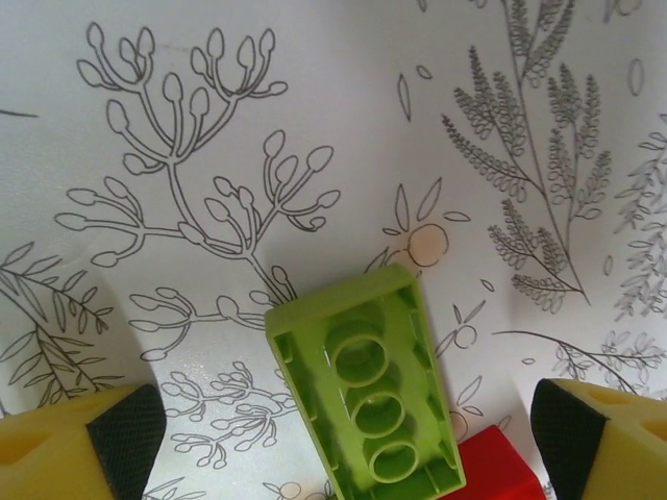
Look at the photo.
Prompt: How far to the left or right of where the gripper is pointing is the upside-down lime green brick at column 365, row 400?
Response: 4mm right.

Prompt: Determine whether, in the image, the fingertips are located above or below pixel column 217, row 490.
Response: Above.

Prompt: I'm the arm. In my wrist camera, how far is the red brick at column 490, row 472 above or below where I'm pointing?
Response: 30mm down.

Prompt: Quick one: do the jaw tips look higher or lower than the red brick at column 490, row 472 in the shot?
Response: Higher.

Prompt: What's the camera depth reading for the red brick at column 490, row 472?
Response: 109mm.

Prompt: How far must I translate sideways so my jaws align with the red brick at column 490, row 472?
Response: 40mm right.

